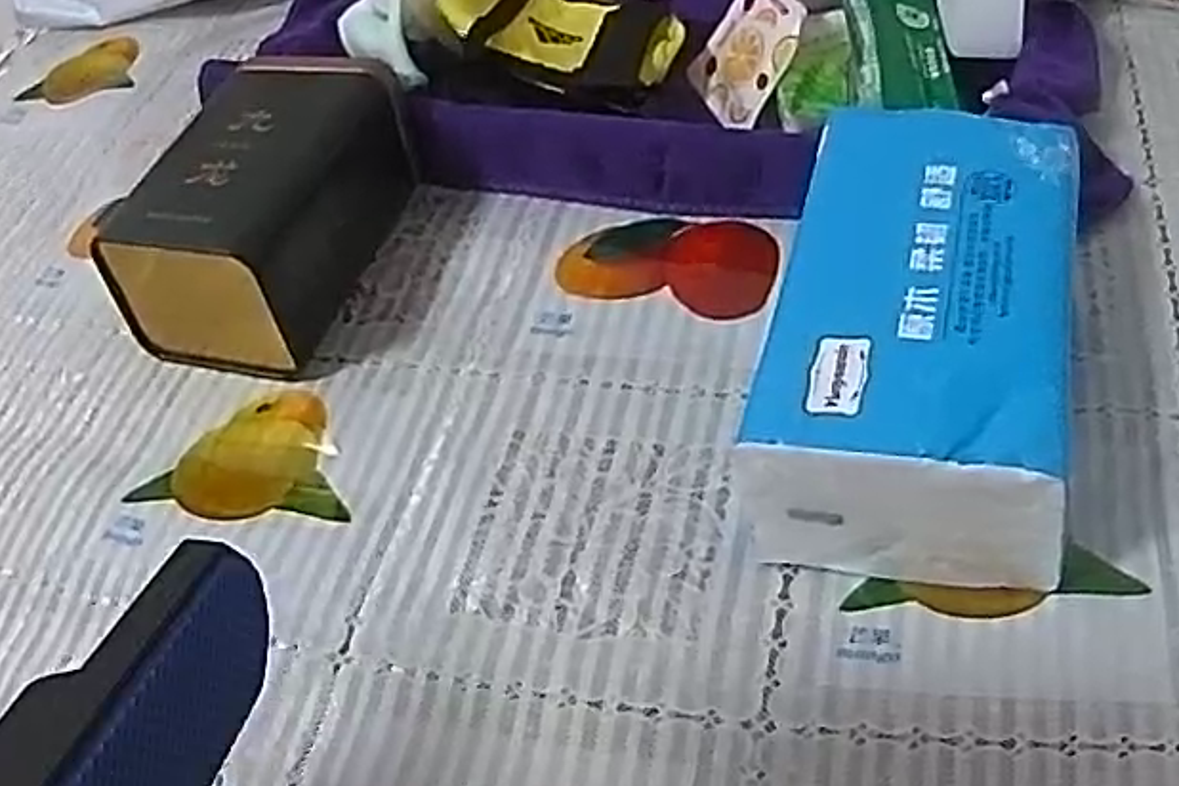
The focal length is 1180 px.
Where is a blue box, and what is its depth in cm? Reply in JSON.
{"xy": [909, 413], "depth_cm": 30.3}
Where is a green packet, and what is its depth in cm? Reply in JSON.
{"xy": [899, 52], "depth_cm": 48.4}
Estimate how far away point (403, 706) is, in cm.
30.4
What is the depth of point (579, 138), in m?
0.459
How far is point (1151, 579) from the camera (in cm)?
31.7
